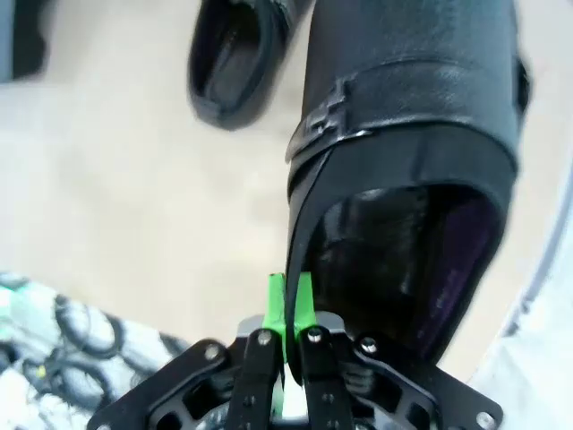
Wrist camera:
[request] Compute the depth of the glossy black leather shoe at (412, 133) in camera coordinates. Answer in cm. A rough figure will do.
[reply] Its depth is about 8 centimetres.
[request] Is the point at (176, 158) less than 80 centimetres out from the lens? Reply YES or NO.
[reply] YES
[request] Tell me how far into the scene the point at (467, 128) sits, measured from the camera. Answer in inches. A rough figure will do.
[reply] 3 inches or so.
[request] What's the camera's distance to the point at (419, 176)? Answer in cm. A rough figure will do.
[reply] 8 centimetres or so.
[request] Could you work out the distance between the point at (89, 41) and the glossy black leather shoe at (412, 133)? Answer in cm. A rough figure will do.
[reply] Roughly 40 centimetres.
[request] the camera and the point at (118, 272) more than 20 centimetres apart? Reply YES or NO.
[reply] YES
